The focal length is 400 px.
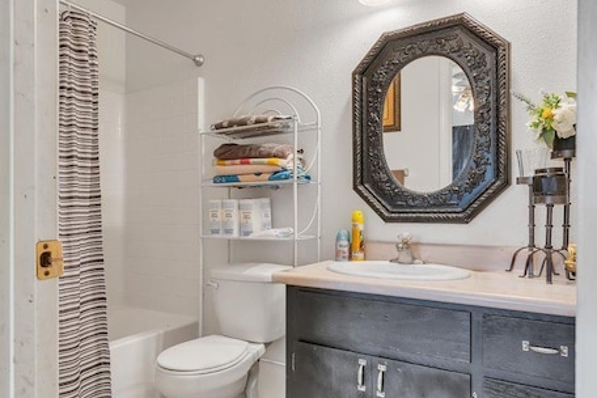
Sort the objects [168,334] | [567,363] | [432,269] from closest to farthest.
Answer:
1. [567,363]
2. [432,269]
3. [168,334]

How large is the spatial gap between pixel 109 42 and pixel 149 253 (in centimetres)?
149

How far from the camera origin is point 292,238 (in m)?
2.00

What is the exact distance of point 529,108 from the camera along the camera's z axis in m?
1.51

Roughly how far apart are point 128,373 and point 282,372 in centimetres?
82

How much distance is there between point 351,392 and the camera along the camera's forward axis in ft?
4.77

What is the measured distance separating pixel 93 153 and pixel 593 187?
202 cm

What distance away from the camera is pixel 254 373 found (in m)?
2.02

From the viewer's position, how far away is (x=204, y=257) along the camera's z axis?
2487 millimetres

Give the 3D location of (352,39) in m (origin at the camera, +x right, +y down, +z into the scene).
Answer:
(0.26, -0.78, 2.06)

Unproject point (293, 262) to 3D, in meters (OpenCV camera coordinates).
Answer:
(-0.03, 0.34, 2.15)

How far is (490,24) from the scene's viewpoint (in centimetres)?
175

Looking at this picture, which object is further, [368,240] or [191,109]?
[191,109]

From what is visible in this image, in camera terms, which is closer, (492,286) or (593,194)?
(593,194)

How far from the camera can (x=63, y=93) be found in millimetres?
1846

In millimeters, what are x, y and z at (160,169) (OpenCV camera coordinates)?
(-942, -195, 2725)

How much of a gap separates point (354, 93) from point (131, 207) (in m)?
1.80

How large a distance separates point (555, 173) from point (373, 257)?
81cm

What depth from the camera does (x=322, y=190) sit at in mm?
2127

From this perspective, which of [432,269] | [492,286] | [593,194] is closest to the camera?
[593,194]

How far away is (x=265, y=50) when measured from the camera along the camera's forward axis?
2328 millimetres

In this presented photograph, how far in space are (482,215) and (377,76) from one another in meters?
0.80

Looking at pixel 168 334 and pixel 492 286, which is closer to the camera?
pixel 492 286
